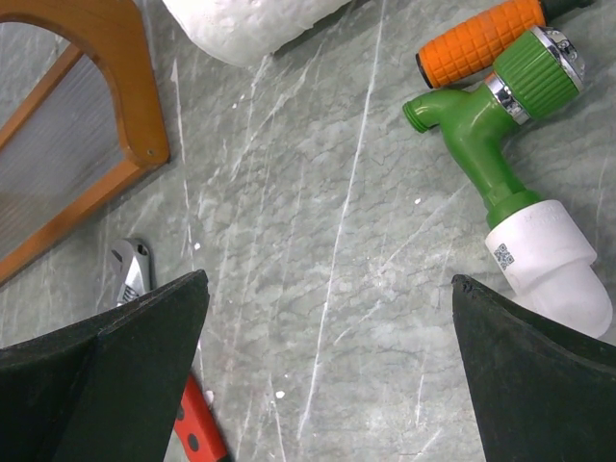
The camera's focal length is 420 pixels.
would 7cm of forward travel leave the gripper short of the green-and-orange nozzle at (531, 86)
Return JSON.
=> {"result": true}
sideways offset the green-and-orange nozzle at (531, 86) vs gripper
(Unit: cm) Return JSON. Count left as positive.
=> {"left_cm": -9.1}
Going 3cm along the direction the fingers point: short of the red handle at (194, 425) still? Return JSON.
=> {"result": false}
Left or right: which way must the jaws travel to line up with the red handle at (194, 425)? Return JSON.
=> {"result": "left"}
